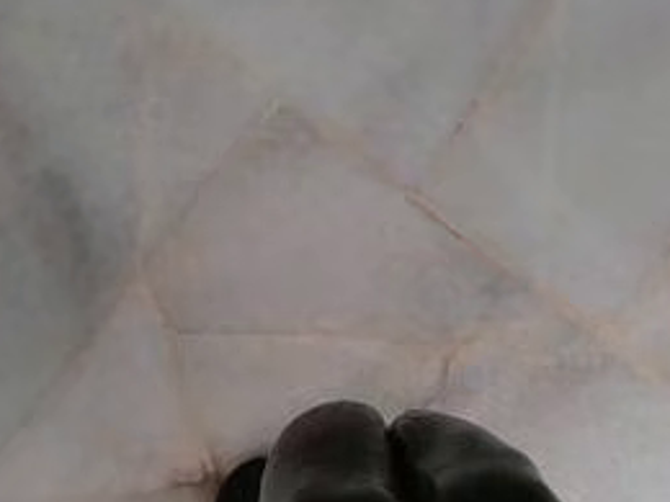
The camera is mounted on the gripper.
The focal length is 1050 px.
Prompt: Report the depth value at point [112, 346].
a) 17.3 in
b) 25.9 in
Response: b) 25.9 in

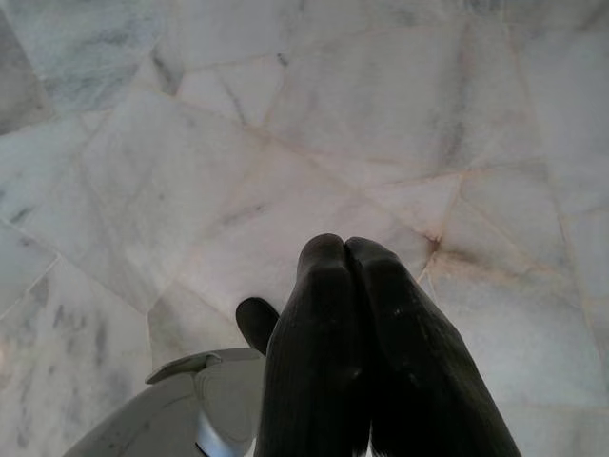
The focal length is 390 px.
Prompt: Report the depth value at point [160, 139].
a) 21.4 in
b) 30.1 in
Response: b) 30.1 in

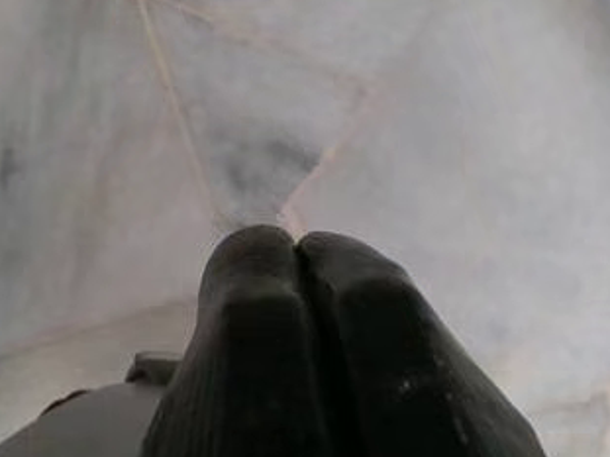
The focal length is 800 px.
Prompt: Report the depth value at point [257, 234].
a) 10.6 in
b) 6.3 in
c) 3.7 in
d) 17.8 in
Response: c) 3.7 in

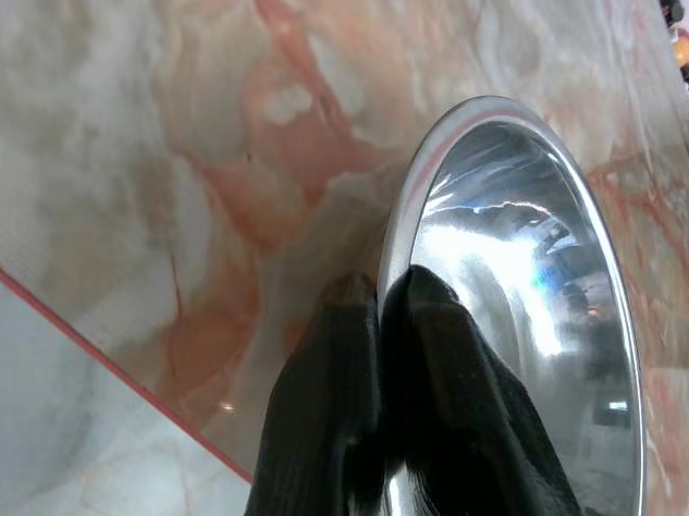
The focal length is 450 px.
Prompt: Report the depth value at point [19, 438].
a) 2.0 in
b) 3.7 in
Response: b) 3.7 in

